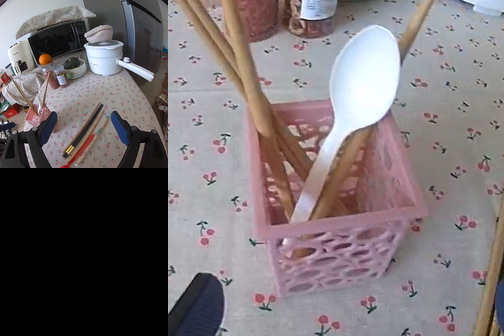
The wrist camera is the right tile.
Can you tell how far the point at [400, 166] is from the camera? Roughly is fine.
186 mm.
For this image, determine the depth of the point at [214, 164]. Roughly is fine.
291 mm.
Assess if the point at [384, 19] is at a larger distance from the camera than the point at [169, 244]. Answer yes or no.
Yes.
Can you measure the point at [384, 19] to the point at [257, 313]? Roughly is fine.
347 mm.
Can you tell me whether the point at [257, 313] or the point at [201, 204] is closer to the camera?
The point at [257, 313].
Find the distance between the point at [175, 176] and the camera. Roughly is fine.
281 mm.
How far apart are the point at [169, 244] and the point at [400, 166] in real space, point to point? Roughly is fine.
171 mm.
